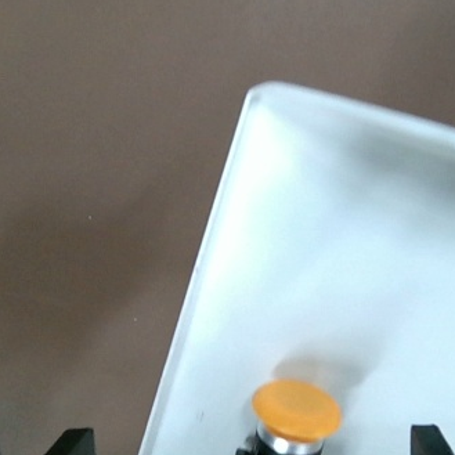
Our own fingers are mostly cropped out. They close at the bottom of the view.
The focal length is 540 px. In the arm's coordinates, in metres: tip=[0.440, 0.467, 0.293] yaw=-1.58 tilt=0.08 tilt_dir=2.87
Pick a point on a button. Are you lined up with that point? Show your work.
Button: pixel (288, 448)
Where the gripper would land: (266, 339)
Offset right in the picture ≈ 0.010 m
Offset up in the picture ≈ -0.035 m
Picture right, in the arm's axes = (cos(yaw), sin(yaw)) = (cos(-1.58), sin(-1.58)) = (-0.009, -1.000)
Picture up, in the arm's axes = (-sin(yaw), cos(yaw)) = (1.000, -0.009)
Move = offset right × picture right + offset up × picture up = 0.010 × (-0.009, -1.000) + (-0.035) × (1.000, -0.009) = (-0.035, -0.010) m
Goal = tip + move = (0.440, 0.467) + (-0.035, -0.010) = (0.405, 0.457) m
Distance to move = √((-0.035)² + (-0.010)²) = 0.036 m
Lined up (within 0.02 m)? 0.036 ≥ 0.02, so no
